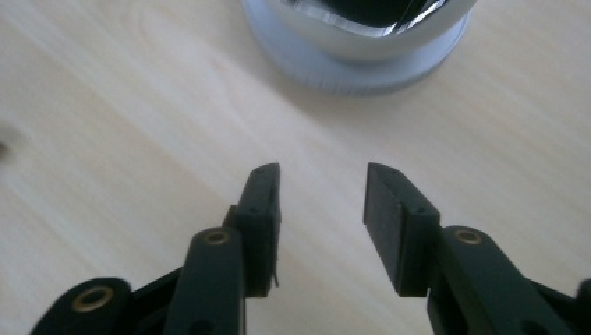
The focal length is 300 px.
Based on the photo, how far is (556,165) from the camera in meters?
0.208

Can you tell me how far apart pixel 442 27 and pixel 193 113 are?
0.524 ft

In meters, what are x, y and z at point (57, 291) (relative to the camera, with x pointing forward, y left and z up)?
(0.184, 0.145, -0.076)

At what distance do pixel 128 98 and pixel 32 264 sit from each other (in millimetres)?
121

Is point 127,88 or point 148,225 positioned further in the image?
point 127,88

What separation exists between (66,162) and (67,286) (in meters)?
0.080

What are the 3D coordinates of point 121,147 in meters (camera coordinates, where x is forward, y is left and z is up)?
(0.205, 0.118, 0.014)

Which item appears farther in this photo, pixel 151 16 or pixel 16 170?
pixel 151 16

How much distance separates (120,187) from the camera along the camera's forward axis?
19.9 cm

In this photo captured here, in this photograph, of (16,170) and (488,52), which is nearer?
(16,170)

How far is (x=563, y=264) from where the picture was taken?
0.634 feet

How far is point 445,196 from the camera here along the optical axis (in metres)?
0.202

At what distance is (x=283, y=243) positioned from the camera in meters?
0.193

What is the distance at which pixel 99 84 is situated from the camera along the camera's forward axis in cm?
21.5

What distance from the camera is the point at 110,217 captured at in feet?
0.638

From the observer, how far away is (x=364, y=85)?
0.203m

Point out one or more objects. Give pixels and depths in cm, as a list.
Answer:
- bowl (363, 42): 15.5 cm

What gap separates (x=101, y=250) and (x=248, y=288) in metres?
0.160
